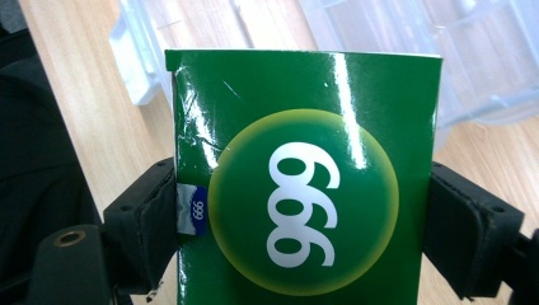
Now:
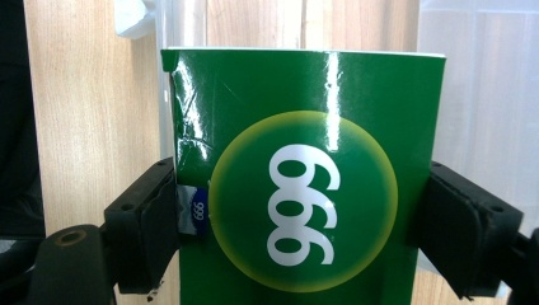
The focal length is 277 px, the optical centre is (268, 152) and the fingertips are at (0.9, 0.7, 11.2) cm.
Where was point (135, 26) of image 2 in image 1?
[147, 92]
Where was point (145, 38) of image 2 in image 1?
[153, 101]
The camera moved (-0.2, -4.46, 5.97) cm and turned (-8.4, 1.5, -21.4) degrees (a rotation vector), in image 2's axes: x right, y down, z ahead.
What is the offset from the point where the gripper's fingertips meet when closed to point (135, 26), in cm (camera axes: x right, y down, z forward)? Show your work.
Match in image 1: (147, 92)
Lens distortion: small
Without the rotation = (147, 92) rotated by (8.4, -1.5, 21.4) degrees = (172, 3)
Shift in x = 172 - 135 = 37 px
Pixels from centre = 172 - 268 = -96 px
Depth = (focal length × move right - pixels from centre × move ahead) / shift = (277 × (-0.2) - (-96) × 5.97) / 37 = (-55.4 - (-573.12)) / 37 = 517.72 / 37 = 14.0 cm
Right of the camera = (x - centre x) × depth / focal length = (135 - 268) × 14.0 / 277 = -6.7 cm
Down from the camera = (y - centre y) × depth / focal length = (26 - 152) × 14.0 / 277 = -6.4 cm
From the fingertips = (right, down, depth) - fingertips = (-6.7, -6.4, 14.0) - (0.9, 0.7, 11.2) = (-7.6, -7.1, 2.8) cm
Between the fingers? no
